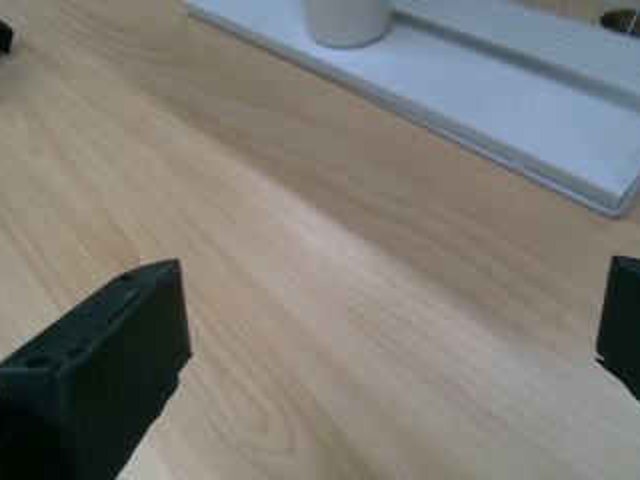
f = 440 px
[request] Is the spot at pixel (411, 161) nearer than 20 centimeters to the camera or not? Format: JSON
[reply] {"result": false}
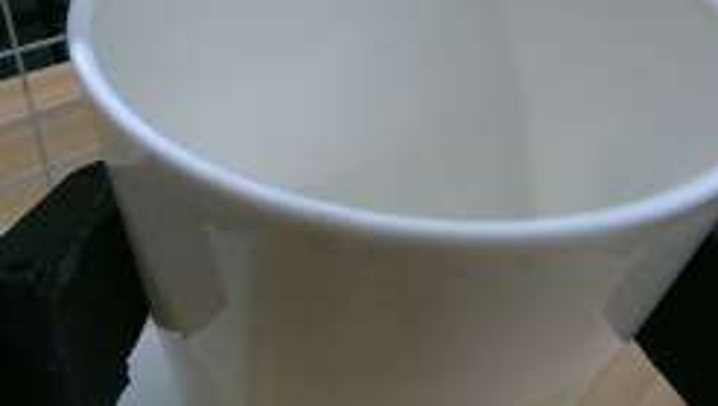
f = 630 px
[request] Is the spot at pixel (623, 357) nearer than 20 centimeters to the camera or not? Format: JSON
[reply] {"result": false}
